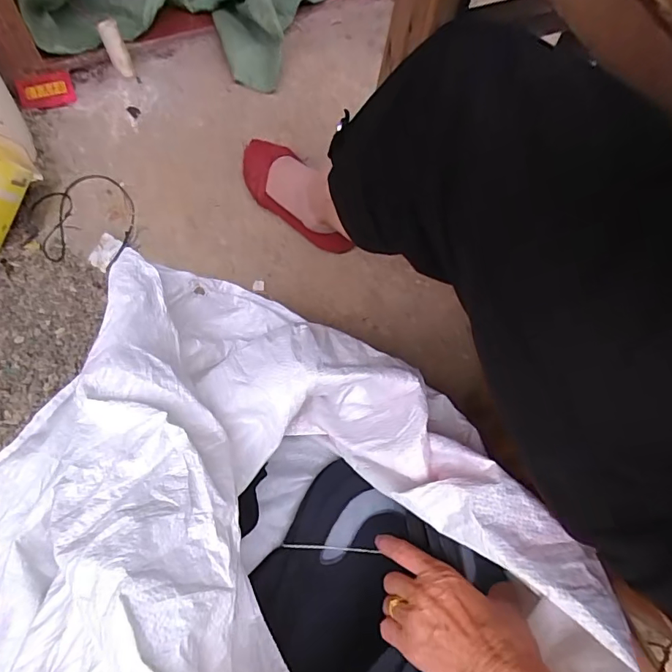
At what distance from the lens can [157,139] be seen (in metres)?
0.76

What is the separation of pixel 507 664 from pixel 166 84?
2.918 ft

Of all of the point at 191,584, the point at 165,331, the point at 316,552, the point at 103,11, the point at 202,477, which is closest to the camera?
the point at 191,584

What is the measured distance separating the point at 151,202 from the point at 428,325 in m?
0.47

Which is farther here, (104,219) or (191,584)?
(104,219)

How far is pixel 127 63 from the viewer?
30.59 inches

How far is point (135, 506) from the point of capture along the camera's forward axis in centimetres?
32.0

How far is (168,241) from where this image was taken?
2.365 ft

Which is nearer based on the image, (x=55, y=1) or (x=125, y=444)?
(x=125, y=444)

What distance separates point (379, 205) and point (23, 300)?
56.9 cm

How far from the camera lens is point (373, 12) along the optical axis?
0.91 metres

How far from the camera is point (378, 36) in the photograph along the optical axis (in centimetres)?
90.0

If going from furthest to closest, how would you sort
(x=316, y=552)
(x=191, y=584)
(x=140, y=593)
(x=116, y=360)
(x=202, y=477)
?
(x=316, y=552)
(x=116, y=360)
(x=202, y=477)
(x=191, y=584)
(x=140, y=593)

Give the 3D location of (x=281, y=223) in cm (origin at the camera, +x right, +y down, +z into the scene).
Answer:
(-8.7, -16.9, 73.1)

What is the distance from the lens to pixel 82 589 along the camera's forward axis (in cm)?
27.7

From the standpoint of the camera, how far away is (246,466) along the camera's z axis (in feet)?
1.47

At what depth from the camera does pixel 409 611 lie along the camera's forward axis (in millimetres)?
362

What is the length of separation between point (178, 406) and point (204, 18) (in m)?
0.73

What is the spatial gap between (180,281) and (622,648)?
1.516ft

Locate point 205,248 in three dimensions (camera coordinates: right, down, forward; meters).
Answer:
(-0.202, -0.131, 0.716)

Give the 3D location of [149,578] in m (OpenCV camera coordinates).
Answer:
(-0.121, 0.158, 0.282)

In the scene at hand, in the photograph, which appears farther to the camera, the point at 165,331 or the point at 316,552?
the point at 316,552

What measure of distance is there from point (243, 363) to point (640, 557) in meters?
0.34
